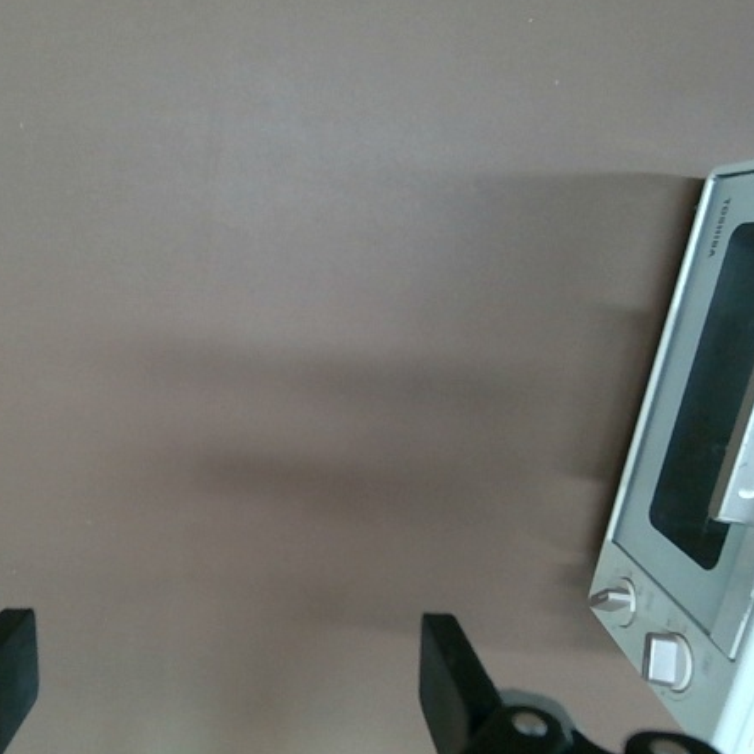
* **the knobs at pixel (614, 598) separation from fingertips:** 44.0 cm
